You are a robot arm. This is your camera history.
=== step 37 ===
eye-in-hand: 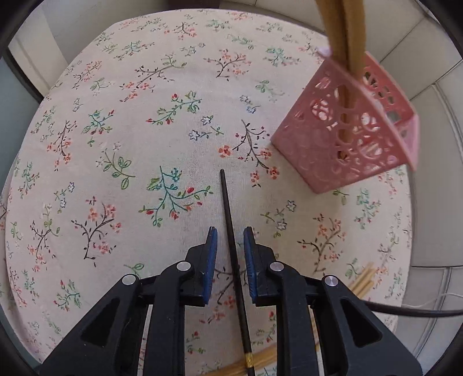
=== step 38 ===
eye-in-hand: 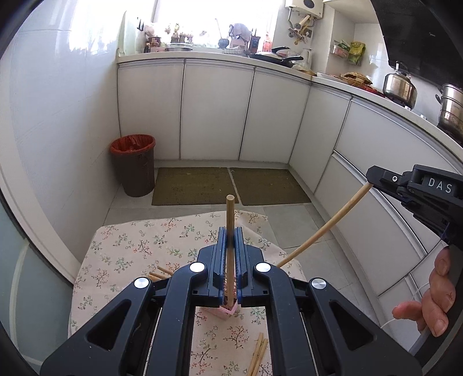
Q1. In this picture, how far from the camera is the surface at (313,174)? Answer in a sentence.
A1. It's roughly 105.3 cm from the lens.

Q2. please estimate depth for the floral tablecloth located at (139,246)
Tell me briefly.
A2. 42.4 cm.

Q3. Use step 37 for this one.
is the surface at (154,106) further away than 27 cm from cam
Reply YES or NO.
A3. NO

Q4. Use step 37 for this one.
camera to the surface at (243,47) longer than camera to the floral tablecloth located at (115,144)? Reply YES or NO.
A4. YES

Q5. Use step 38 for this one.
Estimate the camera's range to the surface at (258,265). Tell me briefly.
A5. 8.3 cm.

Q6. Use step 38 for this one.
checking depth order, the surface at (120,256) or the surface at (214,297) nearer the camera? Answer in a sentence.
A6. Pretty sure it's the surface at (214,297).

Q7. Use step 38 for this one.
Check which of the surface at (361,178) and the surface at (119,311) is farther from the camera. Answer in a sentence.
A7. The surface at (361,178) is the farther one.

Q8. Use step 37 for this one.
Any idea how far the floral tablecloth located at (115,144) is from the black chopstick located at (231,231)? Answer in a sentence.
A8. It comes to 12.7 cm.

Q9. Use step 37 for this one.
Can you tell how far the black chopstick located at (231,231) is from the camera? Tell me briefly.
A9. Around 13.4 cm.

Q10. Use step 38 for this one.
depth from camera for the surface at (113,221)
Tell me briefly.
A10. About 77.6 cm.

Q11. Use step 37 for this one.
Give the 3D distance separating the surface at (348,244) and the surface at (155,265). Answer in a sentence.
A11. I get 18.0 cm.

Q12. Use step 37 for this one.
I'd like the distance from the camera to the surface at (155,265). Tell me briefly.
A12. Roughly 11.9 cm.

